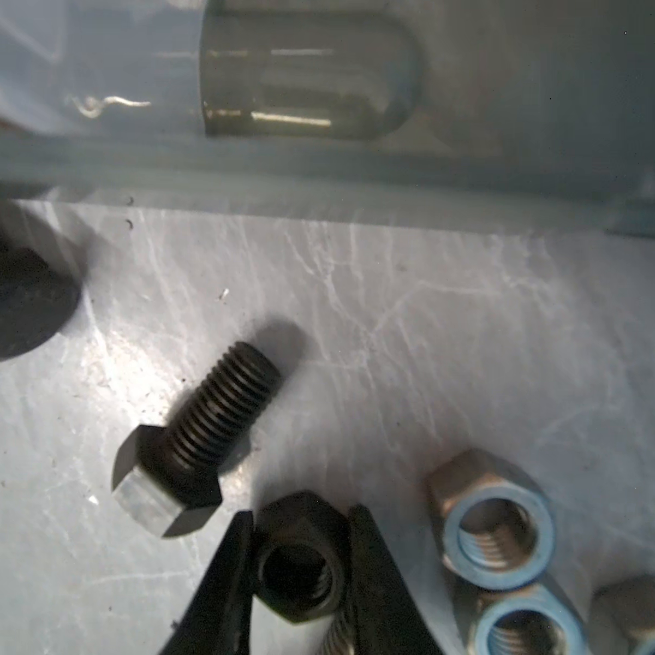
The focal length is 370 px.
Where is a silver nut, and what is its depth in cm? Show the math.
Pixel: (474, 487)
Opposite edges: (435, 535), (546, 502)
Size in pixels = √((546 − 435)² + (535 − 502)²) = 116 px
Physical size ≈ 2.5 cm
Distance = focal length × physical size / size in pixels = 370 × 2.5 / 116 = 8.0 cm
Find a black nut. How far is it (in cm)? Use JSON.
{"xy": [299, 528], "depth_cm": 8.4}
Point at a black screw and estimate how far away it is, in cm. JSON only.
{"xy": [12, 301], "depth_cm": 8.2}
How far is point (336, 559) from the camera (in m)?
0.083
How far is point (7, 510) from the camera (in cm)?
11.1
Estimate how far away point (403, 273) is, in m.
0.088
